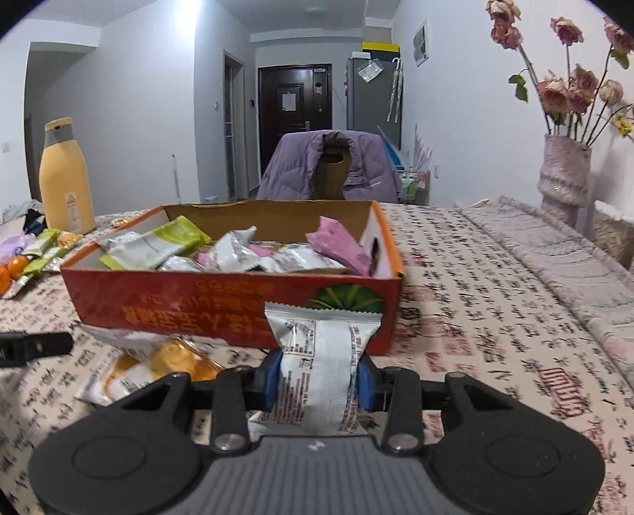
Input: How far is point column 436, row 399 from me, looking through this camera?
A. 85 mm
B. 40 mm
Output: A
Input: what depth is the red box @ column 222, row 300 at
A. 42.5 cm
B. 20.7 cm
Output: B
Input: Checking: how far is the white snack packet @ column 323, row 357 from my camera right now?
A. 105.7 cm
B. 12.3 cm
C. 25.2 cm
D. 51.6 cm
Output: B
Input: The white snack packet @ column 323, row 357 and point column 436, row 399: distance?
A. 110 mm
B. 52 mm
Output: B
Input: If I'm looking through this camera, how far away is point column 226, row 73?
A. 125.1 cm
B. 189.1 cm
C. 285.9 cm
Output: C
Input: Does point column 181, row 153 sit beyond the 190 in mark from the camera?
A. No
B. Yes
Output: A
